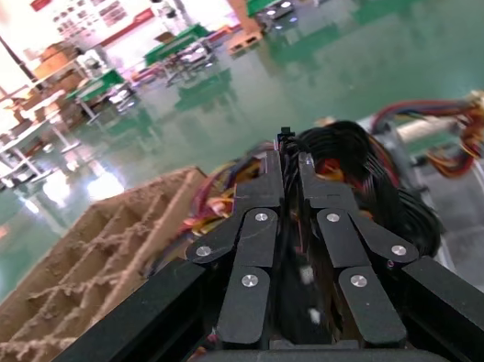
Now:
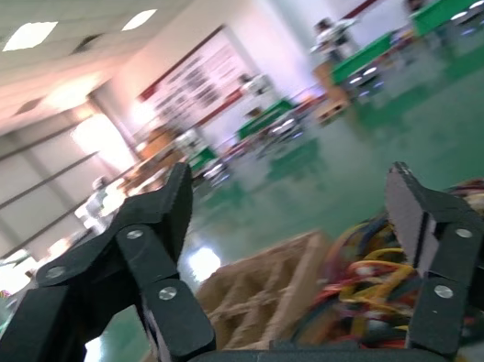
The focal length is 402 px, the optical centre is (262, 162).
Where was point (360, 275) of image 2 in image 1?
[215, 211]
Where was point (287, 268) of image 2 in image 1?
[164, 201]
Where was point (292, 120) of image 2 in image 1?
[204, 49]
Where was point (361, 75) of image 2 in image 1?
[277, 8]
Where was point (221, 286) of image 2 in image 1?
[102, 217]
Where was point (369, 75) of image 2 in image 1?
[285, 9]
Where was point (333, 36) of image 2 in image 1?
out of view
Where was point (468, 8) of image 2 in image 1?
out of view
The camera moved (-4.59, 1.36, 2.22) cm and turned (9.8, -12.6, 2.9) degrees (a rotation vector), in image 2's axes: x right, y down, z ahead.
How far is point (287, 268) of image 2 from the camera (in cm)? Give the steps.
Match in image 1: (164, 201)
Lens distortion: small
Corrected for the turn = (164, 201) rotated by (-9.8, 12.6, -2.9) degrees = (257, 273)
Disparity in x = 257 − 287 = -30 px
Pixels from centre = 257 − 262 = -5 px
Depth = (focal length × move right − pixels from centre × move ahead) / disparity = (402 × (-4.59) − (-5) × 2.22) / (-30) = (-1845.18 − (-11.1)) / (-30) = -1834.08 / (-30) = 61.1 cm
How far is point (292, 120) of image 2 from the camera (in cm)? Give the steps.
Match in image 1: (204, 49)
Lens distortion: small
Corrected for the turn = (204, 49) rotated by (-9.8, 12.6, -2.9) degrees = (290, 122)
Disparity in x = 290 − 292 = -2 px, too small to triangulate
Depth ≈ 878.8 cm
